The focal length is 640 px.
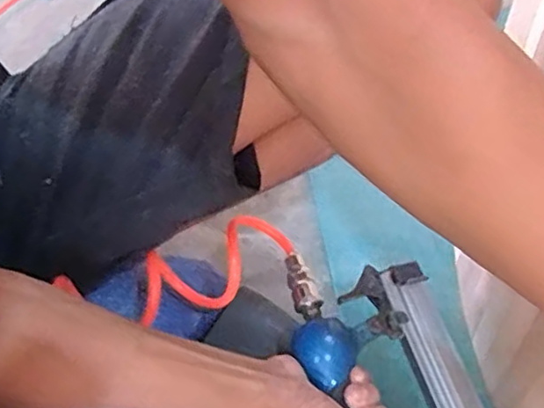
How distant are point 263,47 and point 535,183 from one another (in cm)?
11.3

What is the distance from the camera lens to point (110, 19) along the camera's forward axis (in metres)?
0.423

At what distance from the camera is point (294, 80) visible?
10.04 inches

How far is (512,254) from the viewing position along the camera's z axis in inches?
10.06

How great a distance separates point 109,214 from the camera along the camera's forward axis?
41.8 centimetres

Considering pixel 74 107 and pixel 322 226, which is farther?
pixel 322 226

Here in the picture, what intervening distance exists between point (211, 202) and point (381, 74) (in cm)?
19.4

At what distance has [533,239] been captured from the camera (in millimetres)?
249

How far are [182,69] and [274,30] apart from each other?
15.8 centimetres

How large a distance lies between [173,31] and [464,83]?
0.736 ft

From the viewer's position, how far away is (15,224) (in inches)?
16.67

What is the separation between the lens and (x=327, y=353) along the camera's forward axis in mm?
494

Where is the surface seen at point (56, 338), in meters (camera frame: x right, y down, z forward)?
(-0.121, 0.076, 0.349)

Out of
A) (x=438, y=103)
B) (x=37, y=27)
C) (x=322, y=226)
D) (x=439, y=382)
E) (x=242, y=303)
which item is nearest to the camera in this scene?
(x=438, y=103)

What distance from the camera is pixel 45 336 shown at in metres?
0.345

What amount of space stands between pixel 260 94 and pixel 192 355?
175 millimetres

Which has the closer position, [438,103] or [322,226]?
[438,103]

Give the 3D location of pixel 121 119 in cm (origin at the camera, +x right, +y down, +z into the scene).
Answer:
(-9.5, -5.3, 39.6)

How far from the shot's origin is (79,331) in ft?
1.184

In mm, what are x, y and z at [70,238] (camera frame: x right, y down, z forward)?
(-137, 24, 423)

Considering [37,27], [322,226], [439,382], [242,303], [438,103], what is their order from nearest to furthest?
[438,103] < [439,382] < [242,303] < [322,226] < [37,27]

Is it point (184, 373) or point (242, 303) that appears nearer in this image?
point (184, 373)

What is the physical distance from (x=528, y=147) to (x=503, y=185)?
0.016 metres
